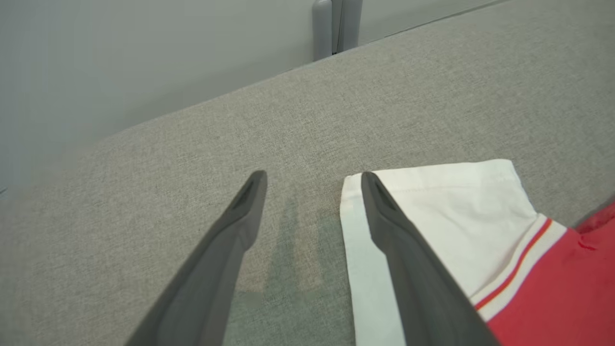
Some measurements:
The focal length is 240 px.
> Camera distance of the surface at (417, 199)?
163 millimetres.
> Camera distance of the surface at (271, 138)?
195 millimetres.
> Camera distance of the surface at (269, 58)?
499 millimetres.
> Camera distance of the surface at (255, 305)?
149 millimetres.
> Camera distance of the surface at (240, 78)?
514 millimetres.
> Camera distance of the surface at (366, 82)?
213 millimetres.
